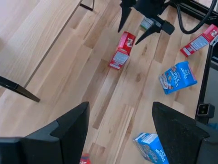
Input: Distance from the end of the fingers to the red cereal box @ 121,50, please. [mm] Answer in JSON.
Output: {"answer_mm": 331}
